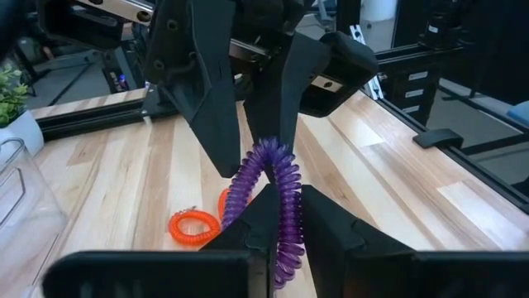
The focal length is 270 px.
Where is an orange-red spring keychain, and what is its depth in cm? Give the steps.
Location: (195, 240)
Edges: (186, 244), (201, 211)
Size in the image = √((201 − 186)² + (244 − 211)²) = 36 px
Actual size ≈ 4.0 cm
Depth = focal length × actual size ÷ size in the image = 270 × 4.0 ÷ 36 = 30.0 cm
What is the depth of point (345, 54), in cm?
16.5
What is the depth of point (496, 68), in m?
2.077
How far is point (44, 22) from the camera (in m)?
0.122
